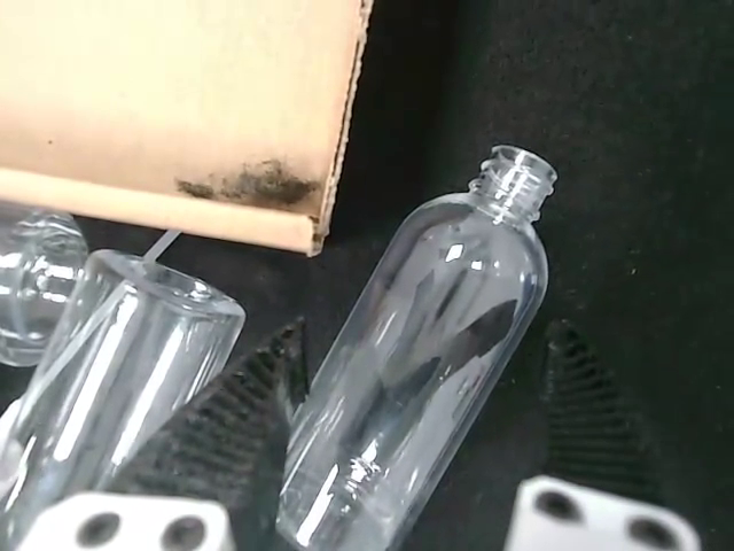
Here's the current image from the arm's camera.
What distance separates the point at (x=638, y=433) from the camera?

3.6 in

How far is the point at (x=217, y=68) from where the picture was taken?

6.0 in

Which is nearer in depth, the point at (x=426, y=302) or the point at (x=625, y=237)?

The point at (x=426, y=302)

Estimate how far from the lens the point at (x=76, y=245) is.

5.6 in

